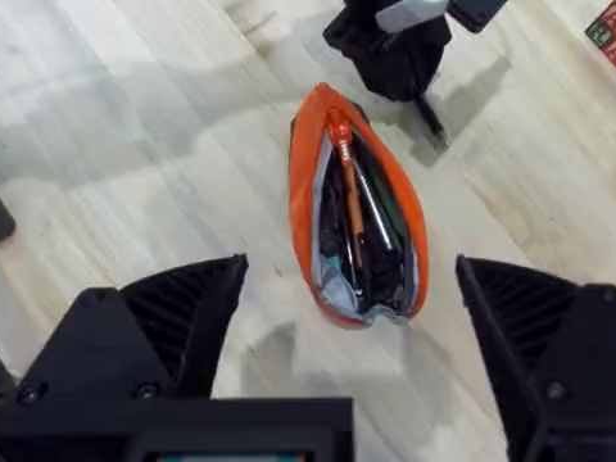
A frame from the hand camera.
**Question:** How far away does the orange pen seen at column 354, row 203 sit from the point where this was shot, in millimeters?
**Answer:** Around 429 millimeters

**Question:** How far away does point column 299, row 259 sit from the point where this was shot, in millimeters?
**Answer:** Around 394 millimeters

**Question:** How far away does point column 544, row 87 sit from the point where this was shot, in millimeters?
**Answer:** Around 509 millimeters

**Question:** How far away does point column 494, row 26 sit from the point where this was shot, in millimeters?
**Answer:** Around 523 millimeters

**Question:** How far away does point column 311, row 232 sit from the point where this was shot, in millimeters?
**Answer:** Around 390 millimeters

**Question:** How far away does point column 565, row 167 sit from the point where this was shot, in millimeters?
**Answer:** Around 489 millimeters

